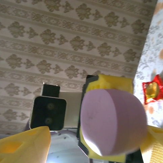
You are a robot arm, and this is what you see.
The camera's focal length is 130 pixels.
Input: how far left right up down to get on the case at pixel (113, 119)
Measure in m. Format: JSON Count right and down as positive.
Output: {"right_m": 0.010, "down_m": -0.025}
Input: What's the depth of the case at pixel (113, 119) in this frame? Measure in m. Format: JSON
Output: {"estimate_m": 0.069}
